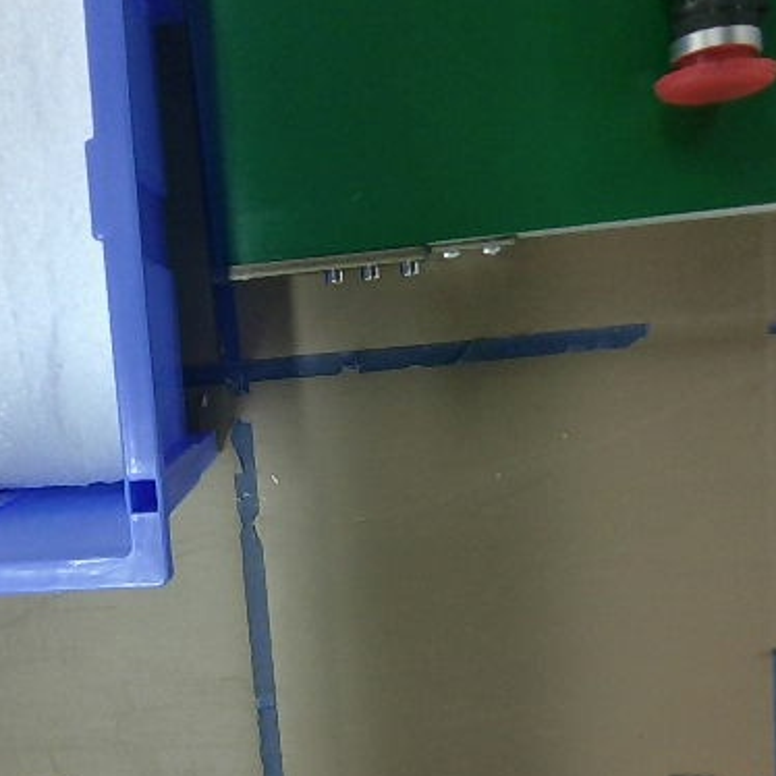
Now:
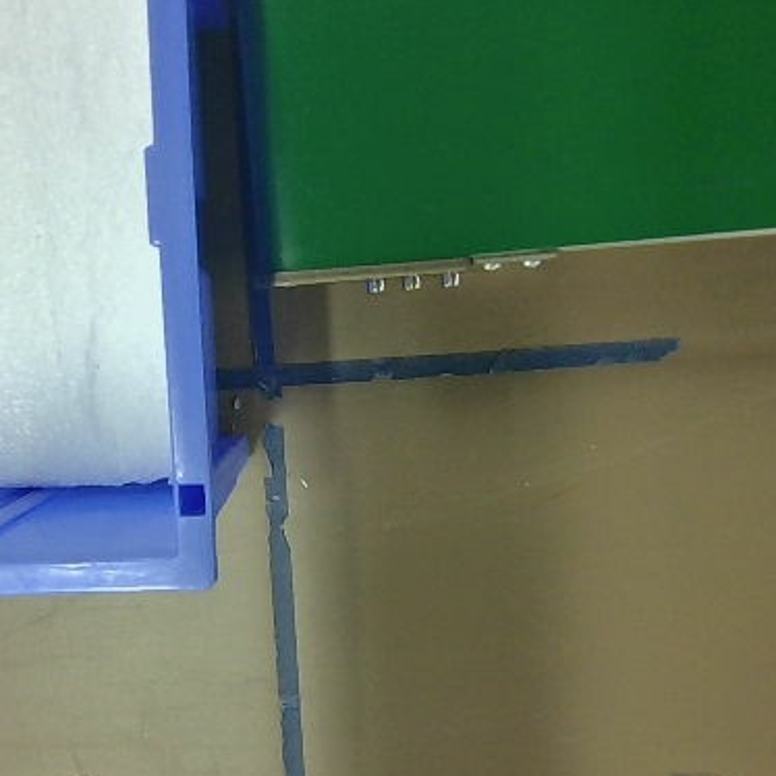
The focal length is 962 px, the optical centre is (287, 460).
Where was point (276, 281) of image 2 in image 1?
[232, 274]
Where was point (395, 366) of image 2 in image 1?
[362, 358]
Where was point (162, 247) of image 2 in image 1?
[106, 242]
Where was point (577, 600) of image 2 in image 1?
[553, 591]
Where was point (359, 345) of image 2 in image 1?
[325, 338]
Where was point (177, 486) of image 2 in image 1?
[128, 482]
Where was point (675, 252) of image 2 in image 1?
[641, 236]
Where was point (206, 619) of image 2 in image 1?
[180, 618]
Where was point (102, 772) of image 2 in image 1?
[80, 775]
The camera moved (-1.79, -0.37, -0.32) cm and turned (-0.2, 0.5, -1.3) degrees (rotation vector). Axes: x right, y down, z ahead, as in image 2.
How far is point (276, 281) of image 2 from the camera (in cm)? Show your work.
Same point in image 1: (232, 274)
Lens distortion: small
With the camera's turn undone = (232, 274) rotated by (0.2, -0.5, 1.3) degrees = (228, 269)
Shift in x = 228 - 276 = -48 px
Pixels from centre = 228 - 287 = -59 px
Depth = (focal length * move right - pixels from centre * move ahead) / shift = (962 * (-1.79) - (-59) * (-0.32)) / (-48) = (-1721.98 - 18.88) / (-48) = -1740.86 / (-48) = 36.3 cm
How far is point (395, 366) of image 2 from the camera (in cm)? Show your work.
Same point in image 1: (362, 358)
Lens distortion: small
With the camera's turn undone = (362, 358) rotated by (0.2, -0.5, 1.3) degrees = (356, 356)
Shift in x = 356 - 395 = -39 px
Pixels from centre = 356 - 287 = 69 px
Depth = (focal length * move right - pixels from centre * move ahead) / shift = (962 * (-1.79) - 69 * (-0.32)) / (-39) = (-1721.98 - (-22.08)) / (-39) = -1699.9 / (-39) = 43.6 cm
